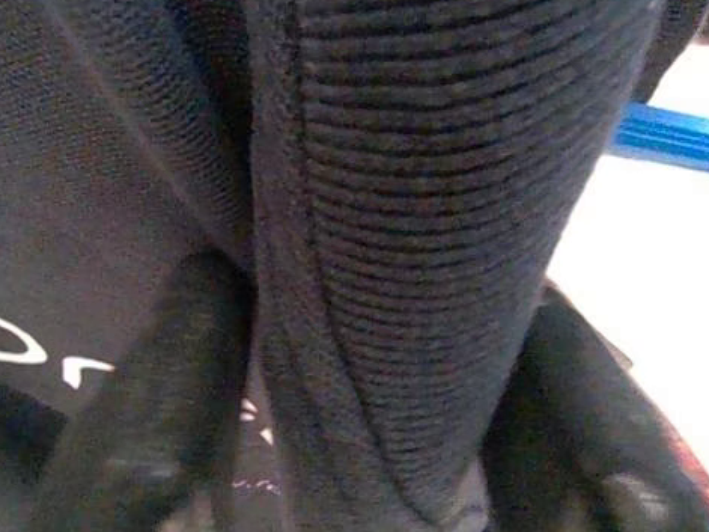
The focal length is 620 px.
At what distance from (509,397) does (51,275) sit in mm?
84

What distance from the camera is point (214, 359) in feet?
0.216

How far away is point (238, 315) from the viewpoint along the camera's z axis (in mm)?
75

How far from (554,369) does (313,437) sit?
28 millimetres

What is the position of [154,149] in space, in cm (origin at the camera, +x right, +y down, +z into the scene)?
(-2.3, -1.3, 6.8)

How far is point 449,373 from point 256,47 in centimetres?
3.7

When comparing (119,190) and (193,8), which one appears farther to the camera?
(119,190)

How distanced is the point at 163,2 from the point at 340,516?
0.064 metres

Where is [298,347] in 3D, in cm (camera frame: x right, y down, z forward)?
(-0.6, 0.9, 6.5)

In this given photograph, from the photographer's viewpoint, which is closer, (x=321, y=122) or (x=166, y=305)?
(x=321, y=122)

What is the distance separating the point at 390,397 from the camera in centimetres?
6.3

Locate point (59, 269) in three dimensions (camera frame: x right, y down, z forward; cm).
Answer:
(-5.4, 0.1, 10.7)

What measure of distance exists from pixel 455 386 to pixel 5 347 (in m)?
0.119

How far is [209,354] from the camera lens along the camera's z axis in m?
0.066

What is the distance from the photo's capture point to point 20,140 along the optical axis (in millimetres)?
83

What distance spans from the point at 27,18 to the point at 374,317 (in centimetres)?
5.4

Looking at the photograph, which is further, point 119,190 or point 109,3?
point 119,190

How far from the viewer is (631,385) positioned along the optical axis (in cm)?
6.6

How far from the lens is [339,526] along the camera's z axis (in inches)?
3.16

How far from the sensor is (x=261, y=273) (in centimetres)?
6.8

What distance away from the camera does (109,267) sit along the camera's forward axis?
100 millimetres
